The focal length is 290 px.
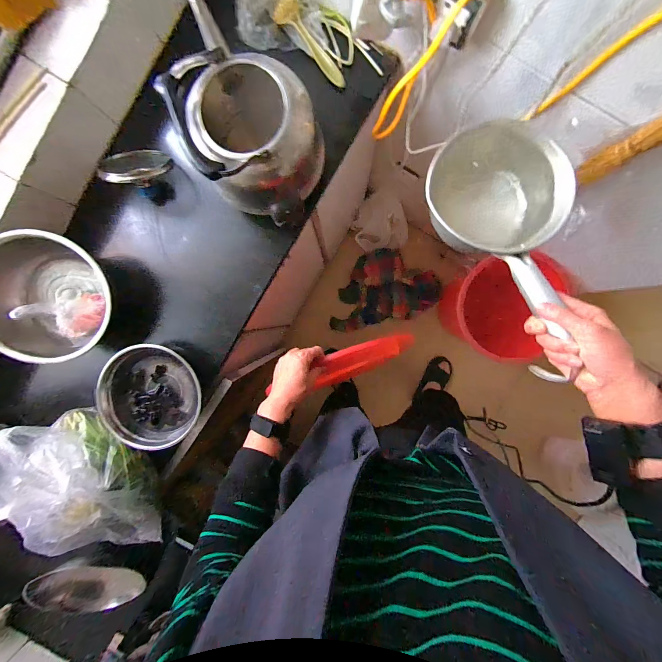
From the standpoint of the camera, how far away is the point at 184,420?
66.4cm

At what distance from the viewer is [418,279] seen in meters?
1.387

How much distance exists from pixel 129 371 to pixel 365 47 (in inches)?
34.41

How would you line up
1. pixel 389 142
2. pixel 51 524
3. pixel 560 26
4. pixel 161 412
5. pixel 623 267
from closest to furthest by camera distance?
1. pixel 560 26
2. pixel 51 524
3. pixel 161 412
4. pixel 623 267
5. pixel 389 142

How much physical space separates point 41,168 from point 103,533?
74.0cm

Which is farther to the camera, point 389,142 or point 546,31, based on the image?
point 389,142

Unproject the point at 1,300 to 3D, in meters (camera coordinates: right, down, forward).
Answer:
(-0.697, -0.065, 0.620)

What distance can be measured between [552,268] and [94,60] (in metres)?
1.260

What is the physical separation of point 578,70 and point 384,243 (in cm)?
86.9

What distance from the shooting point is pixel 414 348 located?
1.465 metres

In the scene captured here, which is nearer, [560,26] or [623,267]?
[560,26]

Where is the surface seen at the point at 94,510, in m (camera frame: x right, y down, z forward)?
(-0.447, 0.339, 0.554)

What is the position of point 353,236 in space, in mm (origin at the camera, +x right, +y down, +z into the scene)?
(103, -429, 1329)

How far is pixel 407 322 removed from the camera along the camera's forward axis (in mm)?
1443

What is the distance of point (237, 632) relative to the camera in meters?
0.171

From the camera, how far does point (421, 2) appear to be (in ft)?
1.503

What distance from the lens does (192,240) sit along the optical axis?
29.65 inches

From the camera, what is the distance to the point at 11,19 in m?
0.499

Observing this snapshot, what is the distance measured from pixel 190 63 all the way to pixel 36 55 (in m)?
0.348

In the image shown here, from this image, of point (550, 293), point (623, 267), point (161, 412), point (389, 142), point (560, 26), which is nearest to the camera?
point (550, 293)

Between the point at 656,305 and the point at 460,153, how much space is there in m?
0.760

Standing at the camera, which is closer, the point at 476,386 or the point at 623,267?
the point at 623,267

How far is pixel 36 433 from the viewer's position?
1.713ft
